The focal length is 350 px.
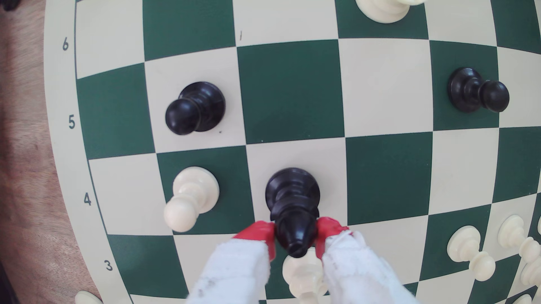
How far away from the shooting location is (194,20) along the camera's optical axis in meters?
0.117

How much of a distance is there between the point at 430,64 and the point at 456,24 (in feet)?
0.077

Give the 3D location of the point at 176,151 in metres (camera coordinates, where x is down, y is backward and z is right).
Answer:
(-0.003, -0.132, -0.042)

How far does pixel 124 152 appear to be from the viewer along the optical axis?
132 millimetres

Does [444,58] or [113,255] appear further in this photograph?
[113,255]

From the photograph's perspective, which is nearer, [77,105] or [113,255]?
[77,105]

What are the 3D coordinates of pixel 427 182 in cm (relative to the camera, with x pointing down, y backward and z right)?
(1.0, -13.5, 6.0)

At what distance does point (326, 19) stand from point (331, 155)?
0.170ft

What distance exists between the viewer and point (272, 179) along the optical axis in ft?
0.423

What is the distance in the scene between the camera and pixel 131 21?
0.382 ft

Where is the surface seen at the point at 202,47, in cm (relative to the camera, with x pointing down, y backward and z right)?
(-4.2, -12.0, -3.0)

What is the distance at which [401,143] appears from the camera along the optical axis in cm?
13.0

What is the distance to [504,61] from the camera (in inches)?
4.71

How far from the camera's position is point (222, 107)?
0.124 m

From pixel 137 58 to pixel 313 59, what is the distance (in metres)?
0.068

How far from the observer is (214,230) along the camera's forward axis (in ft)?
0.463

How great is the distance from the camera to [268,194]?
0.129 meters

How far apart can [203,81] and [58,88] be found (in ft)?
0.244

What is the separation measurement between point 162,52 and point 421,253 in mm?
141
